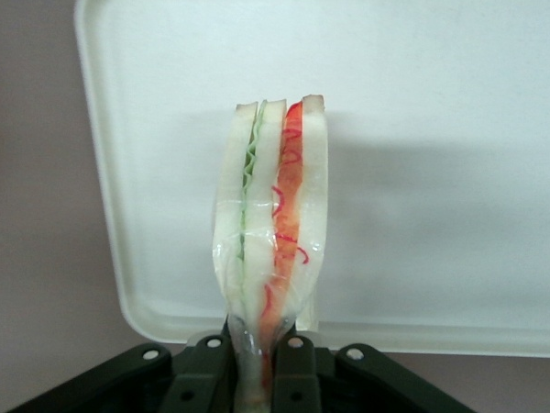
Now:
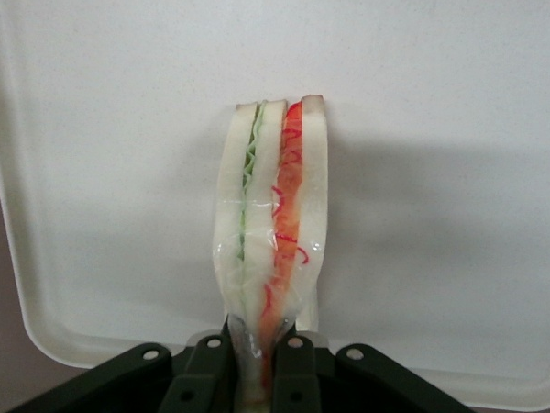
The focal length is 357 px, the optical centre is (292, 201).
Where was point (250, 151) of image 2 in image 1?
moved
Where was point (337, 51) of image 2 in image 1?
[379, 59]
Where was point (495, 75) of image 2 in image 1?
[513, 67]
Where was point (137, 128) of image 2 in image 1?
[213, 136]
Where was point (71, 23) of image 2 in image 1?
[159, 54]
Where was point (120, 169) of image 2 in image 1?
[200, 170]
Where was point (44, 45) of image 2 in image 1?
[138, 74]
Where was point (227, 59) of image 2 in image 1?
[288, 72]
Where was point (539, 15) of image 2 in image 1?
[548, 14]
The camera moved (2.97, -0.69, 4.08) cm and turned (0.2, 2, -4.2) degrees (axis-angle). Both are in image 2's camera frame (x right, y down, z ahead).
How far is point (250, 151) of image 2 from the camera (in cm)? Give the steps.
Match in image 1: it moved, so can't triangulate
Depth: about 15.1 cm
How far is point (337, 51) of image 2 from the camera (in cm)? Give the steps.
Match in image 1: (379, 59)
Lens distortion: small
With the camera's turn undone = (379, 59) rotated by (-0.2, -2, 4.2) degrees = (376, 68)
Shift in x = 376 - 337 = 39 px
Pixels from centre = 376 - 292 = 84 px
Depth = (focal length * move right - pixels from centre * move ahead) / shift = (357 * 2.97 - 84 * 4.08) / 39 = (1060.29 - 342.72) / 39 = 717.57 / 39 = 18.4 cm
